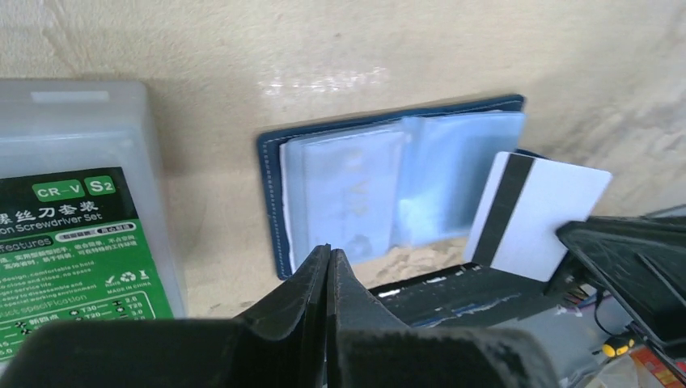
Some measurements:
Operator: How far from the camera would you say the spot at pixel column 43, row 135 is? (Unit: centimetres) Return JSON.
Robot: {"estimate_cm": 9.5}
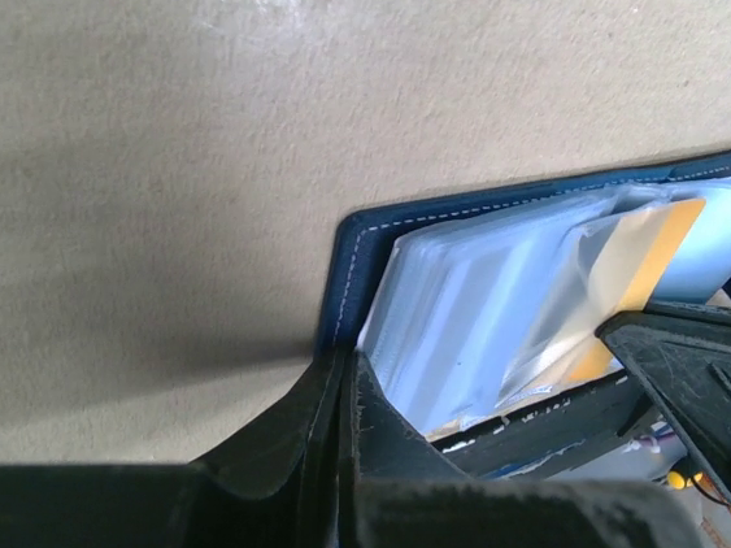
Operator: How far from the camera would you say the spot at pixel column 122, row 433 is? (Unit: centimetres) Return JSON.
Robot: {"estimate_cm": 13.6}
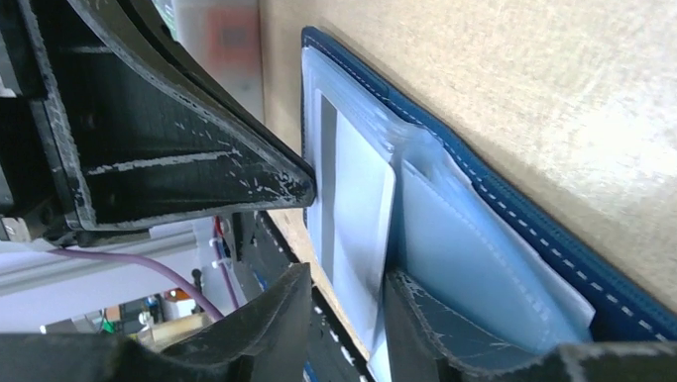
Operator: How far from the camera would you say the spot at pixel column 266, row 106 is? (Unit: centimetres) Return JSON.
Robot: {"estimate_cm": 25.4}
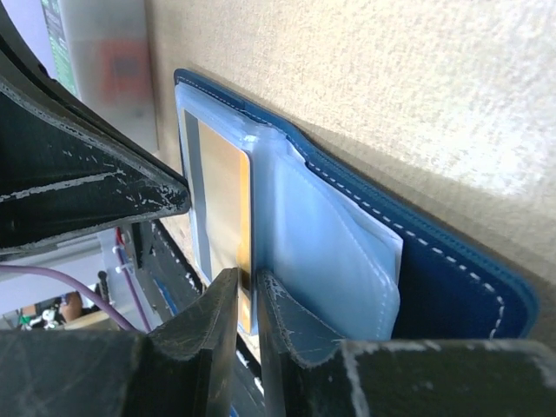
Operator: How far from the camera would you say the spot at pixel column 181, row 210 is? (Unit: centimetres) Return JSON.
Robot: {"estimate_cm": 17.1}
